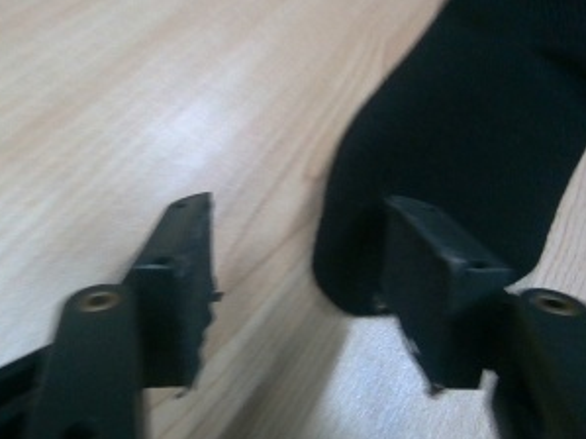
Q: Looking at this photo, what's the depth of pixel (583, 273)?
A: around 15 centimeters
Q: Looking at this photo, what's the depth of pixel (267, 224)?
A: around 13 centimeters
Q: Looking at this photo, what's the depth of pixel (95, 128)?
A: around 13 centimeters
